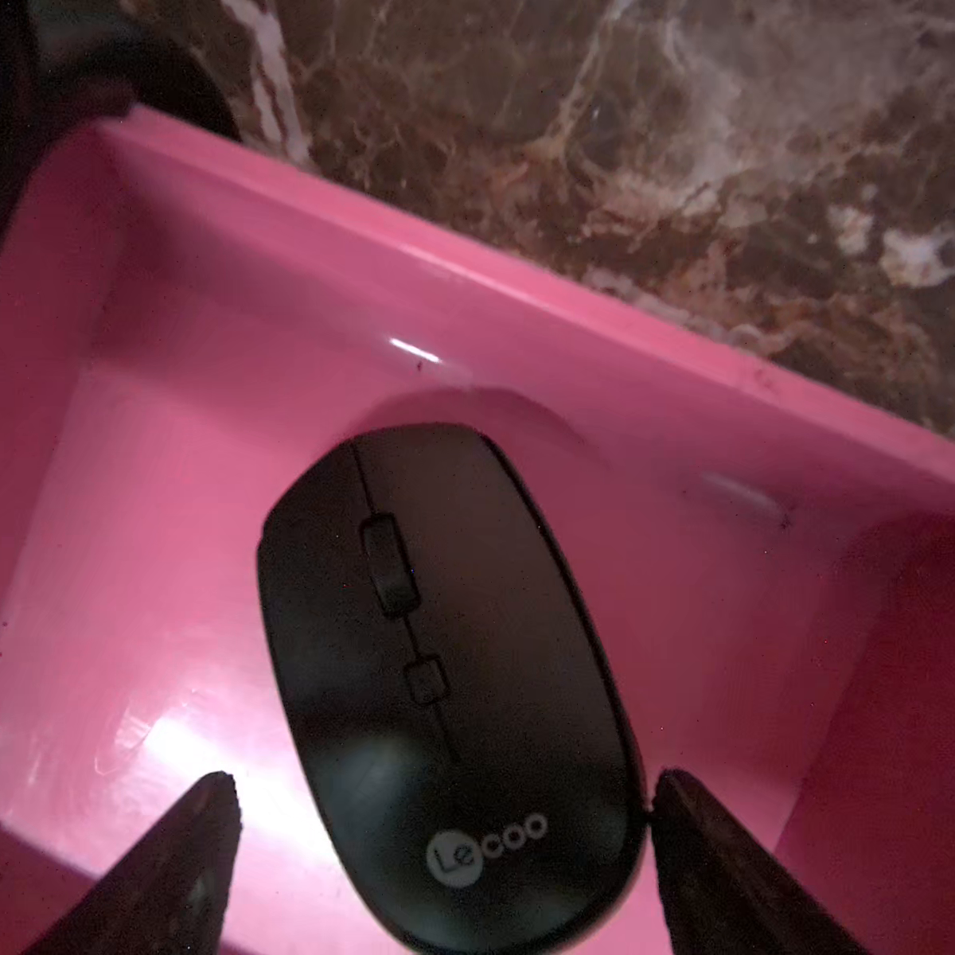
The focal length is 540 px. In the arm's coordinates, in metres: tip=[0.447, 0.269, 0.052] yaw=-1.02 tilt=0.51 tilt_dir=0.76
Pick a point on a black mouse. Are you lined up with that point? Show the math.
Black mouse: pixel (426, 629)
Spot straight below the gripper: (443, 796)
Offset right in the picture ≈ -0.002 m
Offset up in the picture ≈ 0.028 m
Picture right, in the arm's axes = (cos(yaw), sin(yaw)) = (cos(-1.02), sin(-1.02)) = (0.523, -0.852)
Picture up, in the arm's axes = (-sin(yaw), cos(yaw)) = (0.852, 0.523)
Move = offset right * picture right + offset up * picture up = -0.002 * (0.523, -0.852) + 0.028 * (0.852, 0.523) = (0.023, 0.016) m
Goal = tip + move = (0.447, 0.269) + (0.023, 0.016) = (0.470, 0.285) m
Length of the move = sqrt(0.023^2 + 0.016^2) = 0.028 m
Lined up (within 0.02 m)? 0.028 >= 0.02, so no
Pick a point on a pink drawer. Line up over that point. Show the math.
Pink drawer: pixel (593, 333)
Spot straight below the gripper: (443, 796)
Offset right in the picture ≈ 0.025 m
Offset up in the picture ≈ 0.074 m
Picture right, in the arm's axes = (cos(yaw), sin(yaw)) = (cos(-1.02), sin(-1.02)) = (0.523, -0.852)
Picture up, in the arm's axes = (-sin(yaw), cos(yaw)) = (0.852, 0.523)
Move = offset right * picture right + offset up * picture up = 0.025 * (0.523, -0.852) + 0.074 * (0.852, 0.523) = (0.076, 0.017) m
Goal = tip + move = (0.447, 0.269) + (0.076, 0.017) = (0.523, 0.286) m
Length of the move = sqrt(0.076^2 + 0.017^2) = 0.078 m
Lined up already (within 0.02 m)? 0.078 >= 0.02, so no
